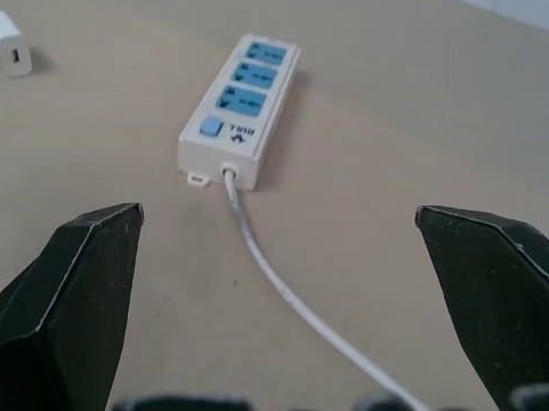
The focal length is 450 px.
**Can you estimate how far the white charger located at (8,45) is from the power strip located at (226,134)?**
200 millimetres

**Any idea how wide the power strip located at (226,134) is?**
57 millimetres

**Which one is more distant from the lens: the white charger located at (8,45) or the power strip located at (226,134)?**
The white charger

